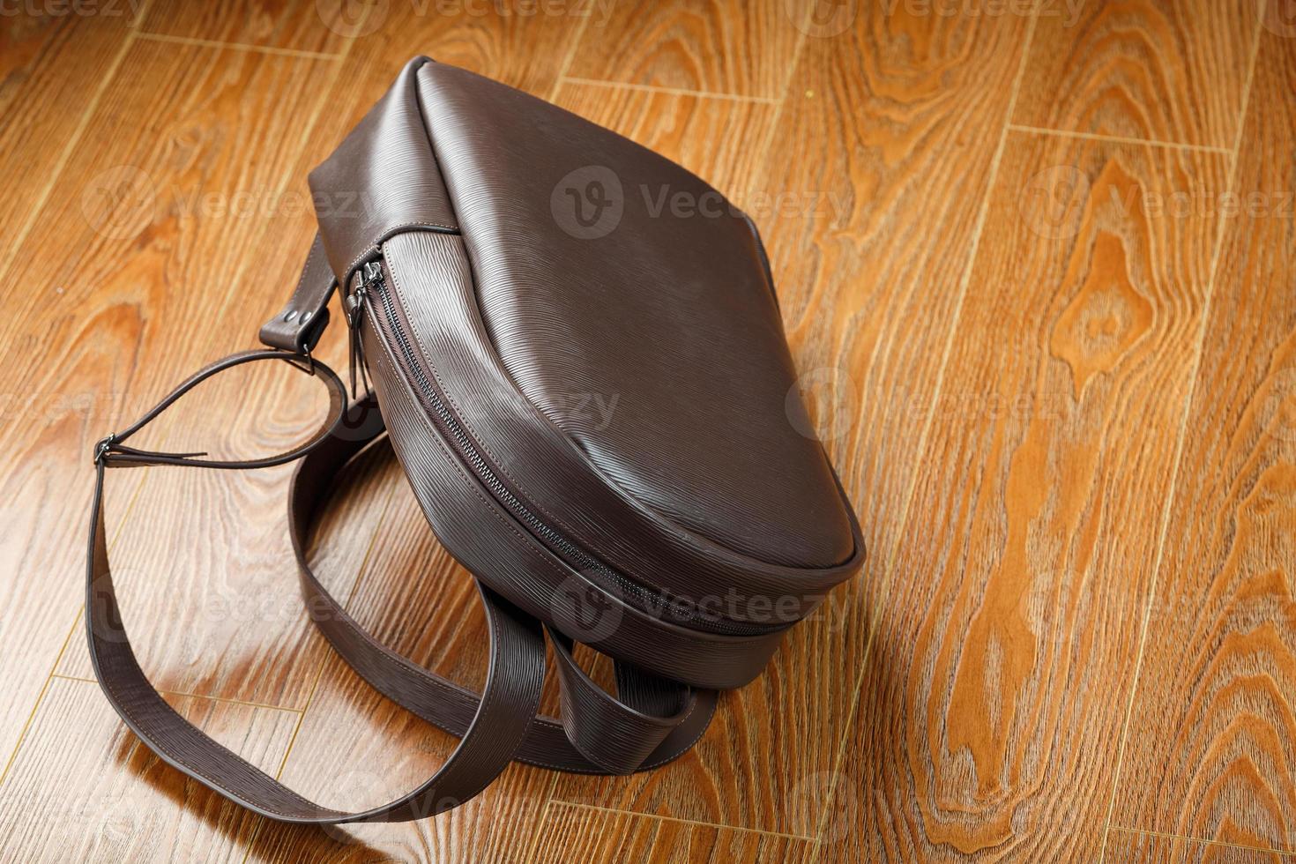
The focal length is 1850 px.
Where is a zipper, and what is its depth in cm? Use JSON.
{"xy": [494, 482], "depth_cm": 77.0}
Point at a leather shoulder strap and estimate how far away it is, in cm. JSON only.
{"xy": [413, 687], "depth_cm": 86.7}
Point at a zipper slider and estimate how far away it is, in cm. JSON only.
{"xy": [354, 322], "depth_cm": 82.4}
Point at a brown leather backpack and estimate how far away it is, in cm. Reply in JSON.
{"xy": [508, 446], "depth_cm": 76.3}
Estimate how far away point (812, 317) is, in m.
1.042
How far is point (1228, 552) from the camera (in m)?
0.951
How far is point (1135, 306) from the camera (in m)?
1.040
